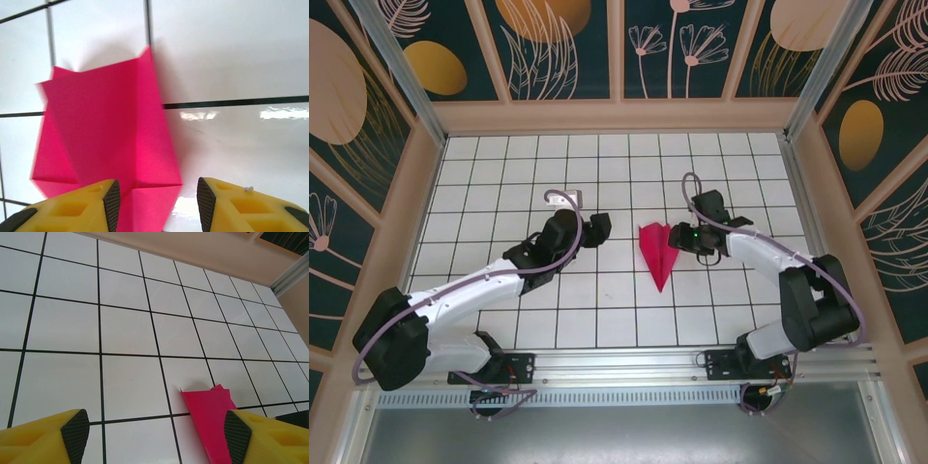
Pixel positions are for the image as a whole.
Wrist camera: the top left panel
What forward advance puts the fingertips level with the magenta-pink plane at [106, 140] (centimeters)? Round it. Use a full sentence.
The magenta-pink plane at [106, 140] lies ahead of the gripper tips, along the gripper axis, by 4cm.
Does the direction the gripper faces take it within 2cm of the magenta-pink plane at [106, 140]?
No
